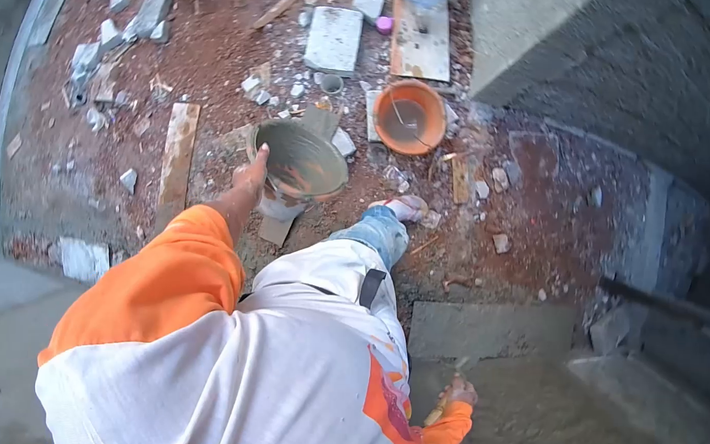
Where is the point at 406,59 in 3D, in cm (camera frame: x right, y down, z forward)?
(22.8, -66.6, 118.3)

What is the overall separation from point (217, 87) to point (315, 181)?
30.96 inches

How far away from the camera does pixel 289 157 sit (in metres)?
0.83

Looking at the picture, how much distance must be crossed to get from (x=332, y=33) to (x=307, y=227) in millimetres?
805

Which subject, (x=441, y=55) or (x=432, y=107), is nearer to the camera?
(x=432, y=107)

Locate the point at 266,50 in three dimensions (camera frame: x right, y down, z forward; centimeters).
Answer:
(-36.7, -74.8, 120.4)

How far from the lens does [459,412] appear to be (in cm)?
49.9

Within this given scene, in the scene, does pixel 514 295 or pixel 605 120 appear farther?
pixel 514 295

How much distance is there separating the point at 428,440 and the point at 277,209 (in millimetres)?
587

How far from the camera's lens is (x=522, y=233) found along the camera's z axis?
4.368 feet

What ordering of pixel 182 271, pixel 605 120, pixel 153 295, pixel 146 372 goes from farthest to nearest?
pixel 605 120
pixel 182 271
pixel 153 295
pixel 146 372

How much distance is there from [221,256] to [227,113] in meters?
1.18

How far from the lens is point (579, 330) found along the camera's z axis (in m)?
1.37

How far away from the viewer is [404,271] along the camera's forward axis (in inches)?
52.15

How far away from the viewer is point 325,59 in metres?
1.12

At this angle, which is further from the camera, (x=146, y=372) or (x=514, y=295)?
(x=514, y=295)

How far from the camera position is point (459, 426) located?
1.564 feet

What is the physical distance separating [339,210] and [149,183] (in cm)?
89.9

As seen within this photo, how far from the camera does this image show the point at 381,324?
0.37 metres

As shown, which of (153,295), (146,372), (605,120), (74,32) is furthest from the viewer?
(74,32)

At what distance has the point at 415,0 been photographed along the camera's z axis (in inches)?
46.00

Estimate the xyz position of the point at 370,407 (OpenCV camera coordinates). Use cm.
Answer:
(1.2, 11.4, 17.3)

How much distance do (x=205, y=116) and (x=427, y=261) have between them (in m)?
1.14
